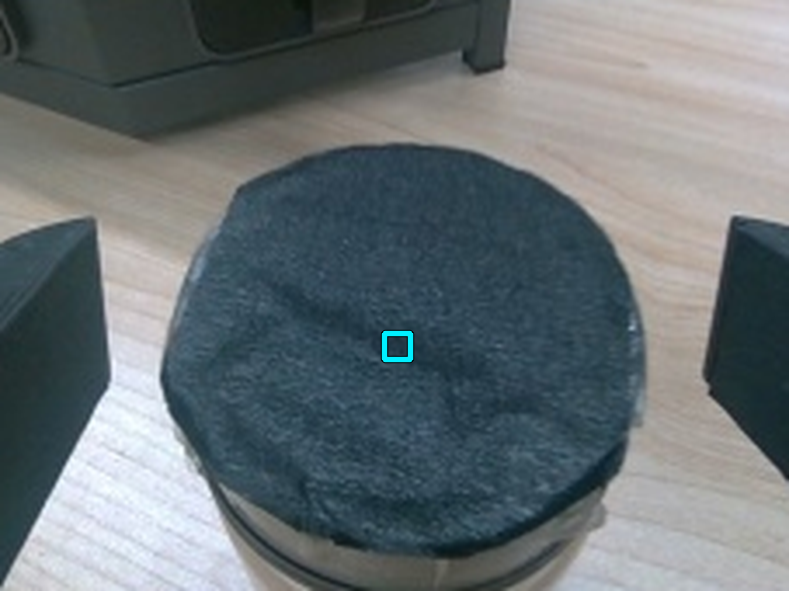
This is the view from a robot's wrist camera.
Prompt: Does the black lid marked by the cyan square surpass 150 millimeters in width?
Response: No.

